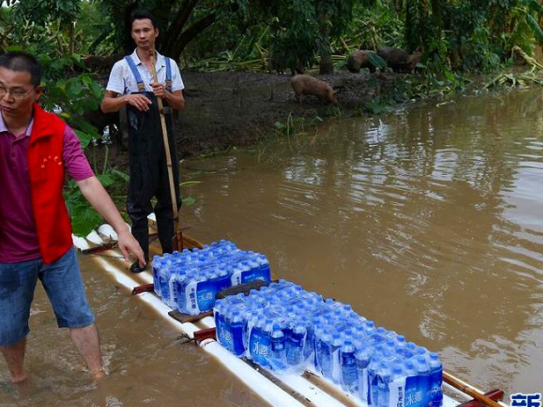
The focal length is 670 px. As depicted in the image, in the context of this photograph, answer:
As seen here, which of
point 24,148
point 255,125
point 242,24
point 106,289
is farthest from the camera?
point 255,125

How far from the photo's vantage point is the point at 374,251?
234 inches

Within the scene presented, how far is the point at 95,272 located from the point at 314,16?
536cm

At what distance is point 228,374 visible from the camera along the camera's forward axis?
13.3 ft

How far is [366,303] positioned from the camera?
195 inches

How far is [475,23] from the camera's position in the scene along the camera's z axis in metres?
13.0

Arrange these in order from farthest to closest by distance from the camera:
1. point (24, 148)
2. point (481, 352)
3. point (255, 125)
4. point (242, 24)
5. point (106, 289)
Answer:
point (255, 125) → point (242, 24) → point (106, 289) → point (481, 352) → point (24, 148)

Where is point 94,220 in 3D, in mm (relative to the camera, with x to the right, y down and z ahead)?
(-1677, 159, 6373)

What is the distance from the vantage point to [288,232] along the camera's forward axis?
6604mm

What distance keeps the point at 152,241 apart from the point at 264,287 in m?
2.25

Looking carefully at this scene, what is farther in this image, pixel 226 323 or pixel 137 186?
pixel 137 186

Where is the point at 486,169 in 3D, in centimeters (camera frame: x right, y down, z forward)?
(265, -42, 834)

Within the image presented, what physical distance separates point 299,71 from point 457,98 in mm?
3494

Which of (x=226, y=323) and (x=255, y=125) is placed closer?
(x=226, y=323)

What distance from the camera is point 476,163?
8636 millimetres

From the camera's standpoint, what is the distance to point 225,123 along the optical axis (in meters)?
11.8

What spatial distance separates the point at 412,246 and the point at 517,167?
3051 mm

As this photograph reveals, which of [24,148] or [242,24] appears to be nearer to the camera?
[24,148]

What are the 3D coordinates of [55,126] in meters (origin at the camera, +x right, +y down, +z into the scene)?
(-1.11, -0.40, 3.45)

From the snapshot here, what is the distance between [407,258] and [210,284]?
6.02ft

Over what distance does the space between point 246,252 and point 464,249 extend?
1.95 metres

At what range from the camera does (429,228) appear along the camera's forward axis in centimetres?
636

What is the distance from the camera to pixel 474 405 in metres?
3.48
